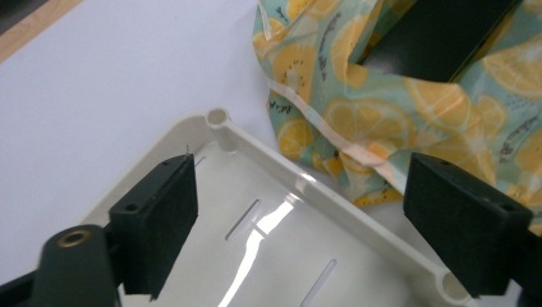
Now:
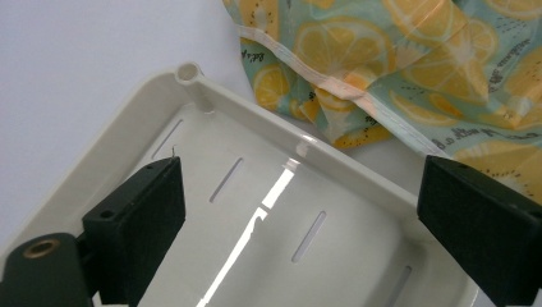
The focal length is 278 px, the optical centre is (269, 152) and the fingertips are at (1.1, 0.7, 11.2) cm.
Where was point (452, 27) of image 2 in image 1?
[469, 121]
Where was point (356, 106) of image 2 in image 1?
[376, 172]
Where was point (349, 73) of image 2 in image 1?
[372, 143]
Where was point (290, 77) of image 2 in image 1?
[315, 132]
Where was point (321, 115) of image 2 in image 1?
[344, 175]
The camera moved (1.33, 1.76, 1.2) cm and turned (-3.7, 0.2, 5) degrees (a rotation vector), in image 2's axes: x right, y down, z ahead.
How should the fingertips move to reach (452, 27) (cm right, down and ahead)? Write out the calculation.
Same point in image 1: (469, 121)
Lens distortion: small
Without the rotation = (469, 121) rotated by (3.7, -0.2, -5) degrees = (466, 85)
Parallax in y = 85 - 27 = 58 px
Pixels from centre = 85 - 152 = -67 px
Depth = (focal length × move down - pixels from centre × move ahead) / parallax = (278 × 1.76 - (-67) × 1.2) / 58 = (489.28 - (-80.4)) / 58 = 569.68 / 58 = 9.8 cm
Right of the camera = (x - centre x) × depth / focal length = (452 - 269) × 9.8 / 278 = 6.5 cm
Down from the camera = (y - centre y) × depth / focal length = (27 - 152) × 9.8 / 278 = -4.4 cm
From the fingertips = (right, down, depth) - fingertips = (6.5, -4.4, 9.8) - (1.1, 0.7, 11.2) = (5.4, -5.1, -1.4) cm
Would closing now pinch that exact spot? no
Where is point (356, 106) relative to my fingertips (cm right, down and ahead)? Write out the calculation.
Same point in image 1: (376, 172)
Lens distortion: small
Without the rotation = (376, 172) rotated by (3.7, -0.2, -5) degrees = (375, 145)
Parallax in y = 145 - 106 = 39 px
Pixels from centre = 145 - 152 = -7 px
Depth = (focal length × move down - pixels from centre × move ahead) / parallax = (278 × 1.76 - (-7) × 1.2) / 39 = (489.28 - (-8.4)) / 39 = 497.68 / 39 = 12.8 cm
Right of the camera = (x - centre x) × depth / focal length = (356 - 269) × 12.8 / 278 = 4.0 cm
Down from the camera = (y - centre y) × depth / focal length = (106 - 152) × 12.8 / 278 = -2.1 cm
From the fingertips = (right, down, depth) - fingertips = (4.0, -2.1, 12.8) - (1.1, 0.7, 11.2) = (2.9, -2.8, 1.6) cm
Would closing now pinch that exact spot? no
